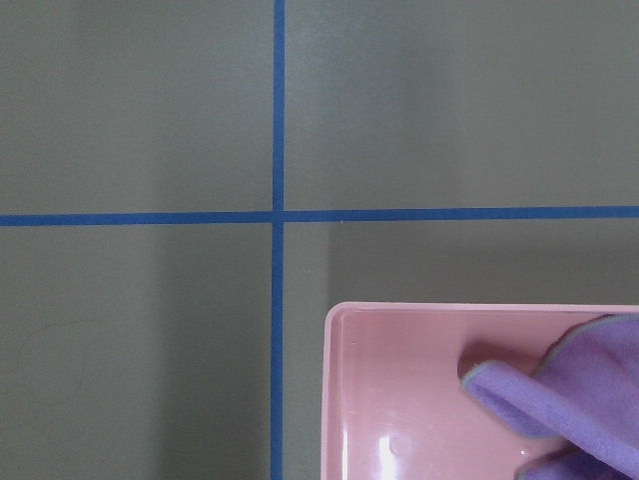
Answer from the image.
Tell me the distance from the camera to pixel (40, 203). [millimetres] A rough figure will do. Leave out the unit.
420
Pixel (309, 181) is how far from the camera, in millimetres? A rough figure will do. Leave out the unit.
412
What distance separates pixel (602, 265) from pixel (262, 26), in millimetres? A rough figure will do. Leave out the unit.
370
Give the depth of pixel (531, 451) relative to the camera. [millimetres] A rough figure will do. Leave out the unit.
380
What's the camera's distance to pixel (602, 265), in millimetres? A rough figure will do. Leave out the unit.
394
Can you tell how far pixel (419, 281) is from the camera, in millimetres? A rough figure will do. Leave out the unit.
399
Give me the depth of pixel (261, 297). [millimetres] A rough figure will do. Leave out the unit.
404
